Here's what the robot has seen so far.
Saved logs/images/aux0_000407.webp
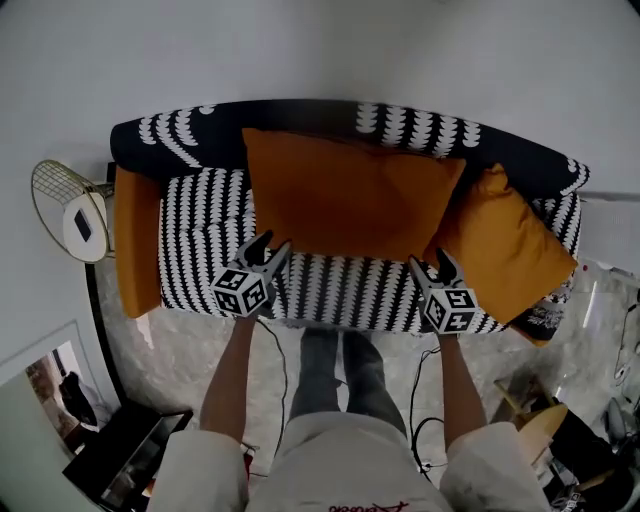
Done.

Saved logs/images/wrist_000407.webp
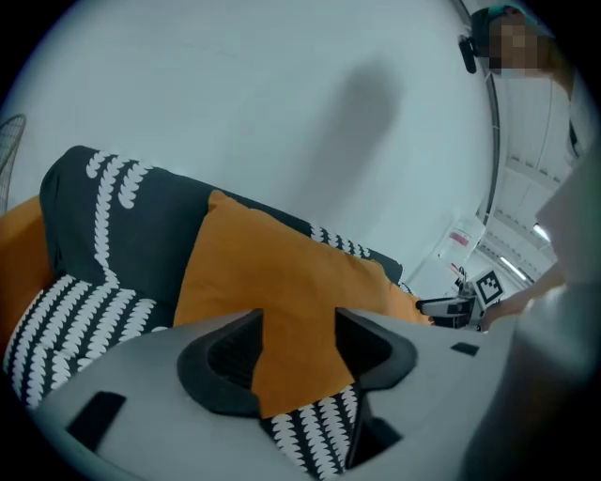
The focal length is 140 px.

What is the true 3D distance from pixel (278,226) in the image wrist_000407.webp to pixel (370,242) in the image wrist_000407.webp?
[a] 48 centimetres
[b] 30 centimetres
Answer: a
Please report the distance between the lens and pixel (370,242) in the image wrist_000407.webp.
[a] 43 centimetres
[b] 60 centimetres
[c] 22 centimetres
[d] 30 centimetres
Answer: b
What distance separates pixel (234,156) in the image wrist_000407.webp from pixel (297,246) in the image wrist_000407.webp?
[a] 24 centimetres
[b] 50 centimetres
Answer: a
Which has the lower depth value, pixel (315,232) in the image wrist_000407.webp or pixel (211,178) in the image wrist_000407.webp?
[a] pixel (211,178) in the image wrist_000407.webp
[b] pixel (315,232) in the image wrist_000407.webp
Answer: a
